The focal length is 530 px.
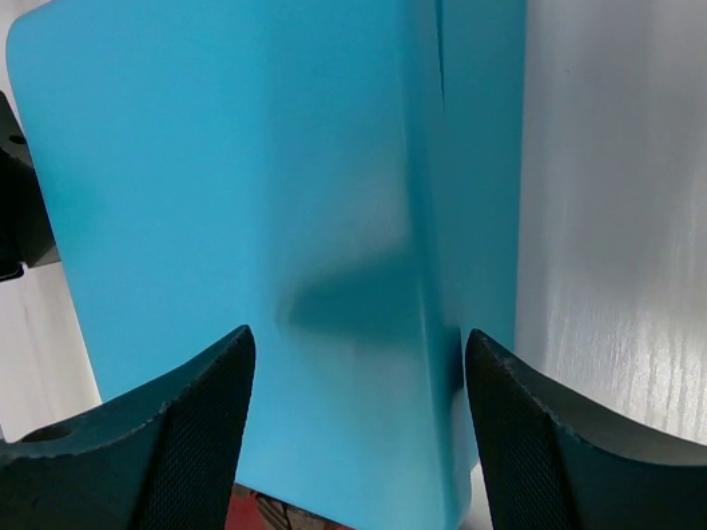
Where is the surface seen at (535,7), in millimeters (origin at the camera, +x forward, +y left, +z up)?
(157, -55, 78)

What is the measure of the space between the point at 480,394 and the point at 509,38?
0.339 ft

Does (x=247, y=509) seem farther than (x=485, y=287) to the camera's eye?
Yes

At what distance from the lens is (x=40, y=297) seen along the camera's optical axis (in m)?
0.467

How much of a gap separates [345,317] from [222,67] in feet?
0.251

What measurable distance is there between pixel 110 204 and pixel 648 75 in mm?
179

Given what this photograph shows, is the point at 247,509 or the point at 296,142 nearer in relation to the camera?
the point at 296,142

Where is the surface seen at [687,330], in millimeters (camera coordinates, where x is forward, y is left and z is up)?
(152, -100, -20)

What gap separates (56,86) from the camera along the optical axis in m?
0.189

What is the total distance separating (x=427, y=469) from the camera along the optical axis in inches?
5.76

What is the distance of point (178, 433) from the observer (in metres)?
0.090

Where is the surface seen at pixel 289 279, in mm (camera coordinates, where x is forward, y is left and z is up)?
(152, 18, -4)

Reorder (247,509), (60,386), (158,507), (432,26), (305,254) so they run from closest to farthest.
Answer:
(158,507)
(432,26)
(305,254)
(247,509)
(60,386)

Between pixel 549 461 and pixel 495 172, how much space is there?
0.097m

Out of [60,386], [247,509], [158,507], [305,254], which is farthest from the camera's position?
[60,386]

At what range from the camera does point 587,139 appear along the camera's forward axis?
157mm

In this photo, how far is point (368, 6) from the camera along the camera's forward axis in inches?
4.67

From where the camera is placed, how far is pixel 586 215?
0.534ft

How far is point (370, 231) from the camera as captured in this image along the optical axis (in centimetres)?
13.3

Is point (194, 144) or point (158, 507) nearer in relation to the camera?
point (158, 507)

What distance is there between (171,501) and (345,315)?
69mm

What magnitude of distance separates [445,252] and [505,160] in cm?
4.7

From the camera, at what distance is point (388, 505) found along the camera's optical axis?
0.517 ft
